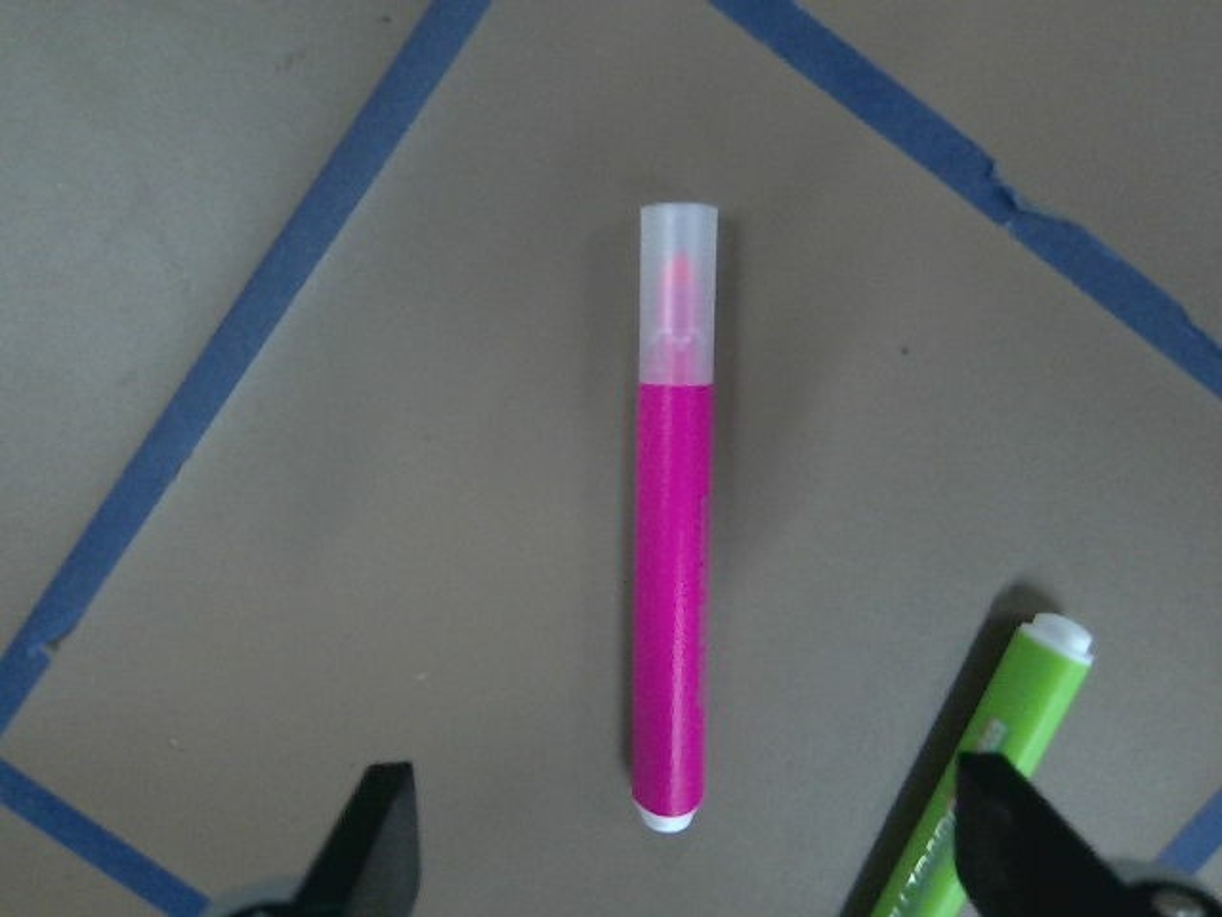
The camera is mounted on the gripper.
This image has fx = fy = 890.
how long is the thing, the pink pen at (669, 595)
approx. 13.4cm
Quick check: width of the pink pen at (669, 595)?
approx. 1.6cm
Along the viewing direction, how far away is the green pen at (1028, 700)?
approx. 18.5cm
